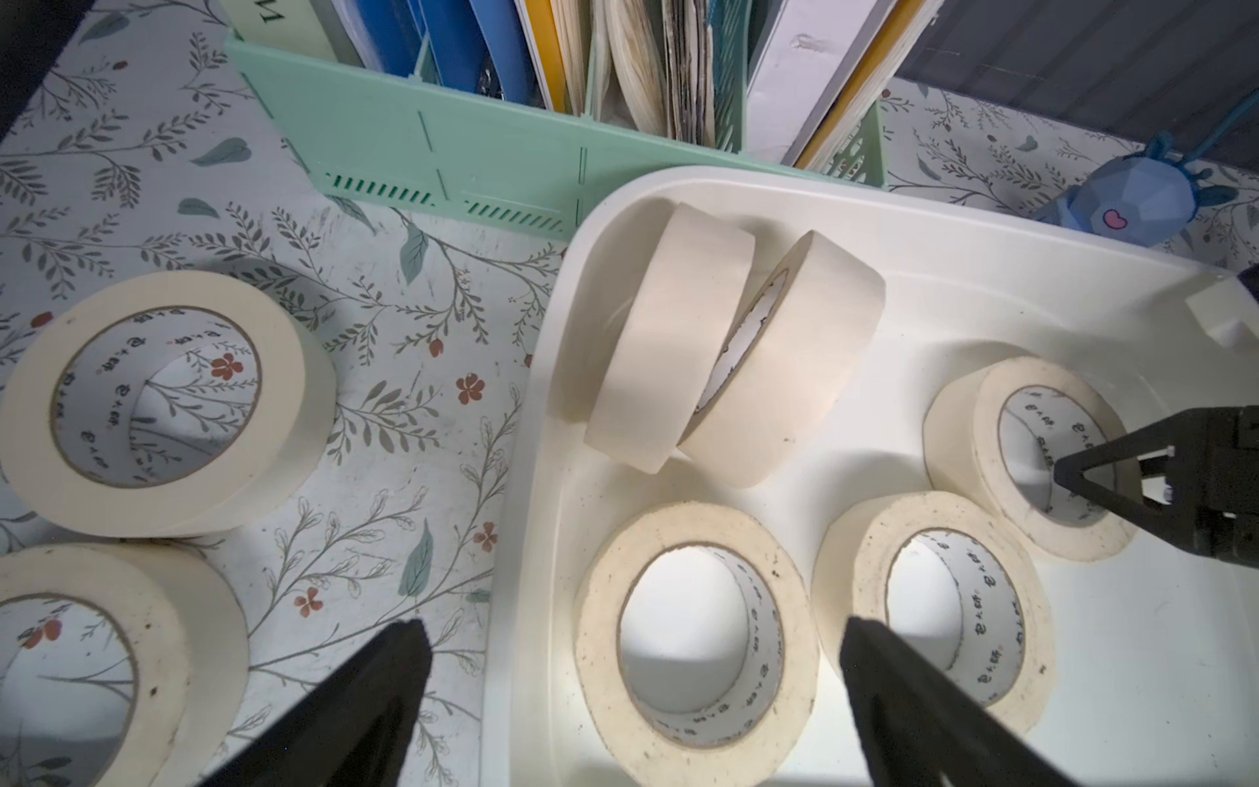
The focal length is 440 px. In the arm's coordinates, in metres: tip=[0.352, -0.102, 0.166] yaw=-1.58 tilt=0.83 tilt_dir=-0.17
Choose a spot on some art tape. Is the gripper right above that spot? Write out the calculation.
Art tape: pixel (1007, 612)
Going straight down, the gripper lands at: (586, 600)
Offset right in the image: about 0.227 m
Offset up in the image: about -0.011 m
Image right, in the arm's axes = (cos(yaw), sin(yaw)) = (cos(-1.58), sin(-1.58)) = (-0.009, -1.000)
Image up, in the arm's axes = (-sin(yaw), cos(yaw)) = (1.000, -0.009)
Move = offset right * image right + offset up * image up = 0.227 * (-0.009, -1.000) + (-0.011) * (1.000, -0.009) = (-0.013, -0.227) m
New position = tip + move = (0.352, -0.102) + (-0.013, -0.227) = (0.339, -0.329) m
Length of the move = sqrt((-0.013)^2 + (-0.227)^2) = 0.227 m
Lined up (within 0.02 m)? 0.227 >= 0.02, so no
